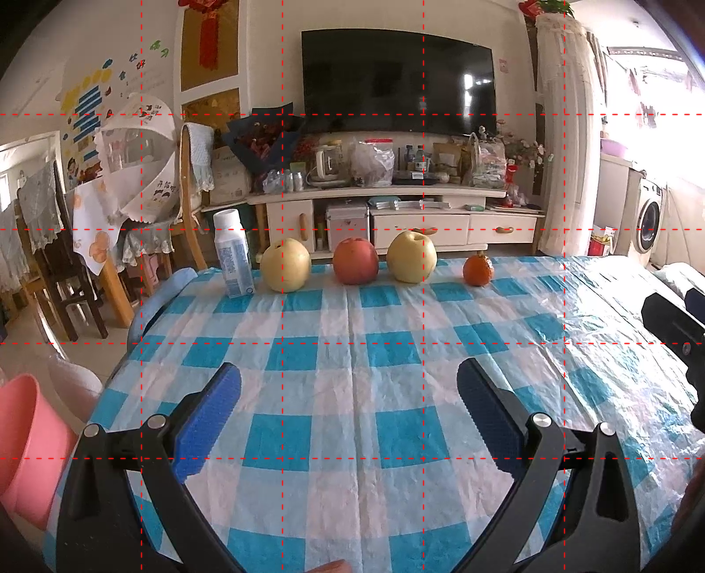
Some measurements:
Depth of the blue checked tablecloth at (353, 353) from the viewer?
29.1 centimeters
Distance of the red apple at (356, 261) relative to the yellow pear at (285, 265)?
10.4 centimeters
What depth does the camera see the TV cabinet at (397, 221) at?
137.6 centimeters
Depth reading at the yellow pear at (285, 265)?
38.6 centimeters
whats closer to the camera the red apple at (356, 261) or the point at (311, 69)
The red apple at (356, 261)
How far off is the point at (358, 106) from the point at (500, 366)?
153.4 centimeters
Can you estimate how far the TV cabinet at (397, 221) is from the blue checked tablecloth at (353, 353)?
119.1 centimeters
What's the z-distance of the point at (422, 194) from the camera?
142.0 centimeters
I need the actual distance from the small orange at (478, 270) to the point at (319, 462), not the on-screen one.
35.3 centimeters
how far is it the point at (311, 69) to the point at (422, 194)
98.6 centimeters
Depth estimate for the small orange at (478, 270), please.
39.2 centimeters
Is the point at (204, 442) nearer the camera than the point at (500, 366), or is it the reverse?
The point at (204, 442)
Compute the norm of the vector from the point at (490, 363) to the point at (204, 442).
27.9 centimeters
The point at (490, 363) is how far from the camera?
25.9 centimeters
